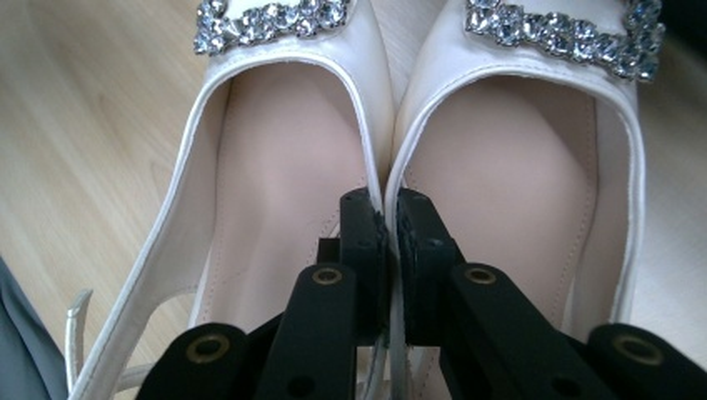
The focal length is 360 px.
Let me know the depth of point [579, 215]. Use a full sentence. The camera depth at point [579, 215] is 115 mm.
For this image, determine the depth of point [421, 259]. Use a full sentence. The photo places point [421, 259] at a depth of 74 mm.
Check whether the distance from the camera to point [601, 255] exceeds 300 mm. no
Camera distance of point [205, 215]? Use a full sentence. The distance from the camera to point [205, 215] is 130 mm.
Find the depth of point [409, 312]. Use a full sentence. The distance from the camera to point [409, 312] comes out to 78 mm.
